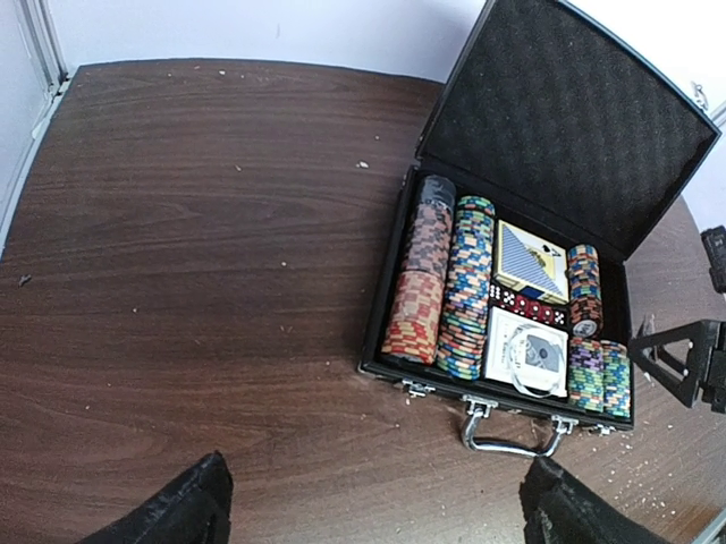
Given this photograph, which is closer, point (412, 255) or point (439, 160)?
point (412, 255)

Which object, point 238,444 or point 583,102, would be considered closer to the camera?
point 238,444

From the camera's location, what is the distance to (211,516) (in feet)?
0.262

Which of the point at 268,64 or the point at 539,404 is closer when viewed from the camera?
the point at 539,404

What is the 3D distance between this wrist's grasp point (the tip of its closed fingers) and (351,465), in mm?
191

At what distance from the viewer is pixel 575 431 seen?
0.330 metres

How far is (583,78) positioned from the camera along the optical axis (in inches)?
11.30

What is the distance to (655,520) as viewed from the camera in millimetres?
312

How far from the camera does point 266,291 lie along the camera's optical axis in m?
0.300

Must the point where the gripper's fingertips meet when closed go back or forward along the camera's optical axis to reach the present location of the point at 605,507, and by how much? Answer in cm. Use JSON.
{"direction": "back", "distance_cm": 3.2}

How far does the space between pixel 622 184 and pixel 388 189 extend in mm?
262

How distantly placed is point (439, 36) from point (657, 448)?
596 mm

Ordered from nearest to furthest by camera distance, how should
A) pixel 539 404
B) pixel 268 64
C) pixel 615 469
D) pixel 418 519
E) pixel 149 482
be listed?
pixel 149 482 → pixel 418 519 → pixel 539 404 → pixel 615 469 → pixel 268 64

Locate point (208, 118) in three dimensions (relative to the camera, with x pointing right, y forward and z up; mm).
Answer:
(-174, 354, 175)

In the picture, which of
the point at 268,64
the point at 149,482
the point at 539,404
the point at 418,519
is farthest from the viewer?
the point at 268,64

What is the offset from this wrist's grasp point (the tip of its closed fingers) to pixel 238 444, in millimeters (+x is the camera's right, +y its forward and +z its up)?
(-98, 154, -64)

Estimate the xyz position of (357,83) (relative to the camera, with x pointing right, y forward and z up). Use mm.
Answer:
(-19, 439, 254)

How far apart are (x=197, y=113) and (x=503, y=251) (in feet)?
1.139

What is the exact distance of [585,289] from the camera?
353 mm

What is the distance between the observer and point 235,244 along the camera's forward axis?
309mm

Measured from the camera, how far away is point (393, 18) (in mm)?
396

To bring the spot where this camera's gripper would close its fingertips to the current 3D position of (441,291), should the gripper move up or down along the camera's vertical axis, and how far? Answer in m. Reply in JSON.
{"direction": "up", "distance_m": 0.046}

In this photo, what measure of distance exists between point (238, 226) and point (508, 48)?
11.33 inches

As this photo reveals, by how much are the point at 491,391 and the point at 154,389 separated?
0.258 m

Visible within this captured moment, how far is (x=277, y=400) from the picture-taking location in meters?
0.269

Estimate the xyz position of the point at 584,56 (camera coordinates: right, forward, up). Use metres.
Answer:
(0.196, 0.272, 0.210)

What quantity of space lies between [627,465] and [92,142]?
678mm
